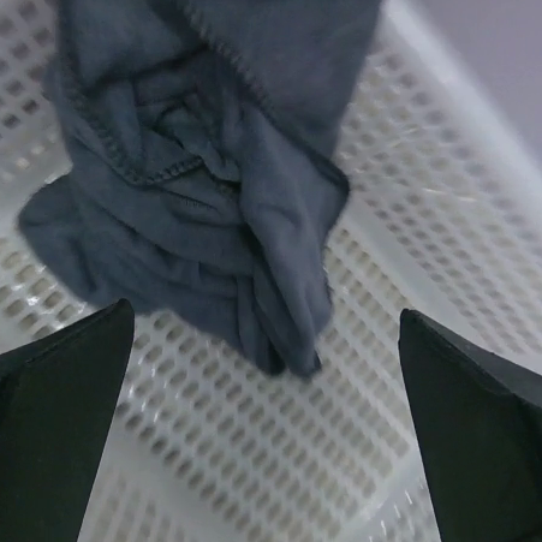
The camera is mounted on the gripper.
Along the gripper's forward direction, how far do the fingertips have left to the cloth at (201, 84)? 10 cm
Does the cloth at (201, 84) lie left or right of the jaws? left
